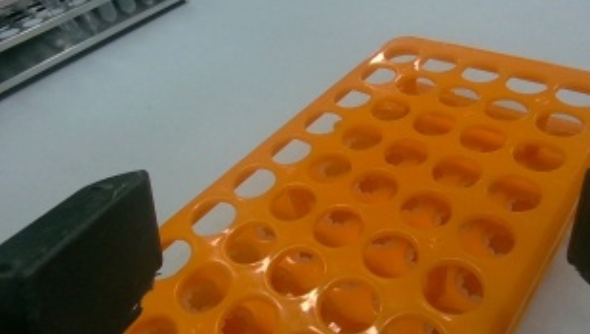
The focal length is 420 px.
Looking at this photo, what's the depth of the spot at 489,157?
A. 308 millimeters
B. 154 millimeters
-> B
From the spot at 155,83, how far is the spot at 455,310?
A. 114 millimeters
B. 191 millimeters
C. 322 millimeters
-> C
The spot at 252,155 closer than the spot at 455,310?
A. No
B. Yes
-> A
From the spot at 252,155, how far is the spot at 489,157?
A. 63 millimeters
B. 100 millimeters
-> B
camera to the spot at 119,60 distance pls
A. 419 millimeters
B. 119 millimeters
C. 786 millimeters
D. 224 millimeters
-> A
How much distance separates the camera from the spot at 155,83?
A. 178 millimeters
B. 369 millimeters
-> B
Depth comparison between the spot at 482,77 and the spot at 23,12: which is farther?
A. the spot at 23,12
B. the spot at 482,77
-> A
